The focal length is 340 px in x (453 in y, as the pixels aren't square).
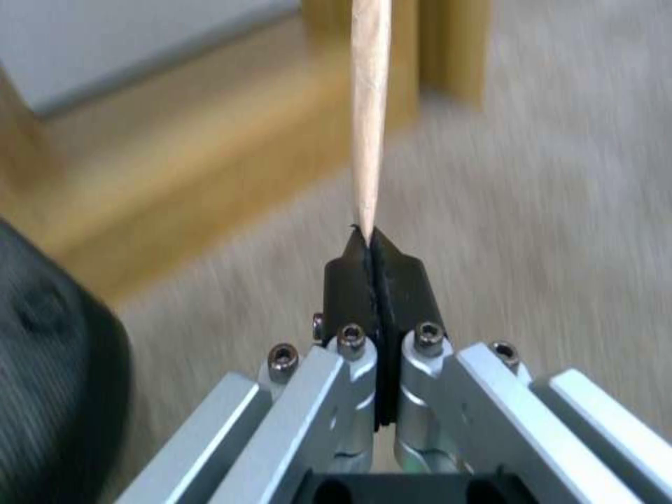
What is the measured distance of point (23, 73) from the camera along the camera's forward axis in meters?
0.73

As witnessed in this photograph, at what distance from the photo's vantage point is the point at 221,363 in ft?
1.10

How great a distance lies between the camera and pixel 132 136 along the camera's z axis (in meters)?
0.49

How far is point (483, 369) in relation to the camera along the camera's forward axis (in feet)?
0.25

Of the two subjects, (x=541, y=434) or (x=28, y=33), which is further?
(x=28, y=33)

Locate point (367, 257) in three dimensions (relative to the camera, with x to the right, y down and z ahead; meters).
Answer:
(0.011, 0.002, 0.128)

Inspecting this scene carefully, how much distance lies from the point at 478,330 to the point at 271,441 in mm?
297

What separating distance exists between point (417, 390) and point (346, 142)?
0.42 metres

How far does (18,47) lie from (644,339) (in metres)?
1.09

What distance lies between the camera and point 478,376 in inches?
2.87

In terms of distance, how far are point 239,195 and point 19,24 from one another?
2.174ft

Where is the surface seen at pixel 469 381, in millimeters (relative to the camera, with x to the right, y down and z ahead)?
(29, 21, 75)

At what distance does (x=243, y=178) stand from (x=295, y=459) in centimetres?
39.2

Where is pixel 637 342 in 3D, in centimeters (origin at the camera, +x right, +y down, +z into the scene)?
(25.9, 5.9, 29.3)

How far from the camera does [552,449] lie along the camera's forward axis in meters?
0.06

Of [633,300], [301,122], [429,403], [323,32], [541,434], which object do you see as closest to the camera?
[541,434]

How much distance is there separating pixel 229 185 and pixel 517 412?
40.1 cm

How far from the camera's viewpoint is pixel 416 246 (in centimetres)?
39.7

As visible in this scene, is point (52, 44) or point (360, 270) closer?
point (360, 270)

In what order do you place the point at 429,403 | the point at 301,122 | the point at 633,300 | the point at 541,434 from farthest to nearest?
the point at 301,122, the point at 633,300, the point at 429,403, the point at 541,434

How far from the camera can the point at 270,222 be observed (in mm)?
458

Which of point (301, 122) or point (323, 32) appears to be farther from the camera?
point (323, 32)

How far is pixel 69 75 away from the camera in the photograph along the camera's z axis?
0.77 m
